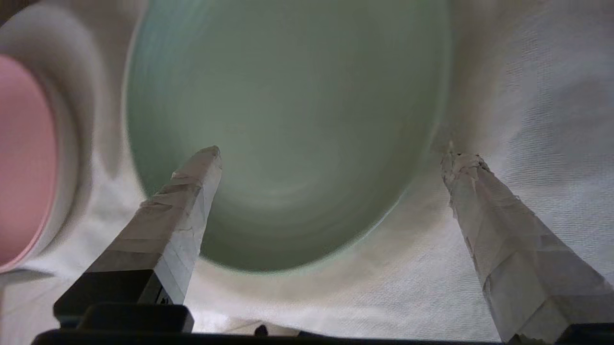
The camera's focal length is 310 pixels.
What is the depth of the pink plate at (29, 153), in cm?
25.5
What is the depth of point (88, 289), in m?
0.07
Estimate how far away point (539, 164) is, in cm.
10.8
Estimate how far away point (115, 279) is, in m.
0.07
